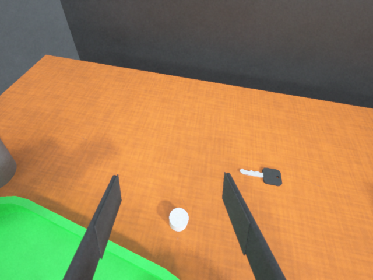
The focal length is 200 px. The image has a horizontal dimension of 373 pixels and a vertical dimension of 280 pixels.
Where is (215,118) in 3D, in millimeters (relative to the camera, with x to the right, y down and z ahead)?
(44, -35, 328)

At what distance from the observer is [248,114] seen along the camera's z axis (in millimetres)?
340

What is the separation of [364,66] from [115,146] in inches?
20.07

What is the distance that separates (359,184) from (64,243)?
35.4cm

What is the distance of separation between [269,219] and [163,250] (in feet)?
0.403

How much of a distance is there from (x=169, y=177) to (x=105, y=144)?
0.101m

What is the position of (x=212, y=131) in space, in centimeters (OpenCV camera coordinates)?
(3.8, -1.2, 30.9)

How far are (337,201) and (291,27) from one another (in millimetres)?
320

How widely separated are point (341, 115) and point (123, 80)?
37.8 centimetres

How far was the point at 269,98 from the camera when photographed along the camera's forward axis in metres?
0.370

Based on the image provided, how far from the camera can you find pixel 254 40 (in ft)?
1.404

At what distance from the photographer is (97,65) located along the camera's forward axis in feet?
1.258

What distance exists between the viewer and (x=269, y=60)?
0.456 meters

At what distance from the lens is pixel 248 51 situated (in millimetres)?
447

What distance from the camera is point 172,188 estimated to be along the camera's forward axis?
24.6 cm

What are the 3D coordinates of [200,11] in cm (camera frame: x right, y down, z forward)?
(2.6, -24.9, 40.0)

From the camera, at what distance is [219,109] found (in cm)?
34.1

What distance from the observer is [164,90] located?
357 mm
